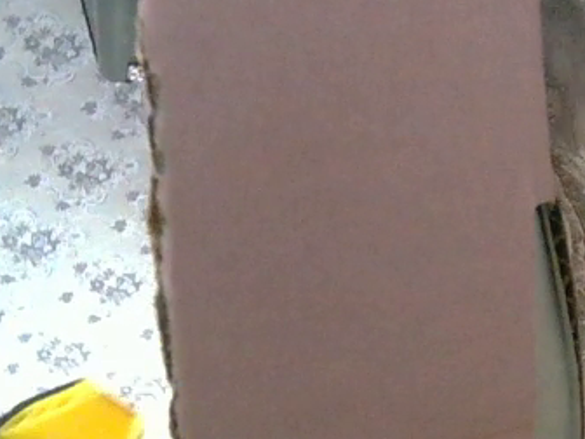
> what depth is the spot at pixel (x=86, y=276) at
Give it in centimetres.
around 70.9 centimetres
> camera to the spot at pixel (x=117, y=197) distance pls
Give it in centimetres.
around 71.0 centimetres
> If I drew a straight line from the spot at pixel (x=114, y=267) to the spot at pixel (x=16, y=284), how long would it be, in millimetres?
around 89 millimetres
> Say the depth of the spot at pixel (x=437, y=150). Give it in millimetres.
around 55 millimetres
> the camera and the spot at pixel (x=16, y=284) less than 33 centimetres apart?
no
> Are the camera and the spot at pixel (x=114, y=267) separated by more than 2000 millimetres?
no
